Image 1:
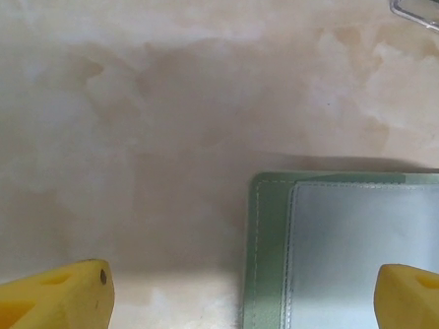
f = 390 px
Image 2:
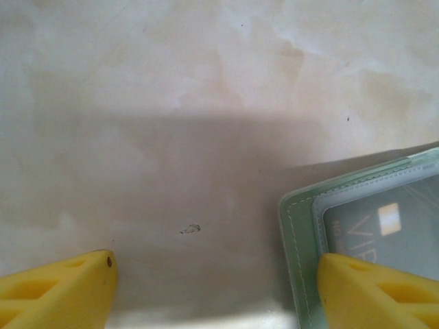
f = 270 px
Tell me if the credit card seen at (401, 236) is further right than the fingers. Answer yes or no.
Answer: yes
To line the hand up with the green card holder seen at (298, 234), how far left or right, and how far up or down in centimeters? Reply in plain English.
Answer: It needs 2.9 cm right and 0.8 cm up.
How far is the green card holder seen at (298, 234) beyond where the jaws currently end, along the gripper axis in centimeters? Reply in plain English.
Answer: I'd say 0.7 cm.
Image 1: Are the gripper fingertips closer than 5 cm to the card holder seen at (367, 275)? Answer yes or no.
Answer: no
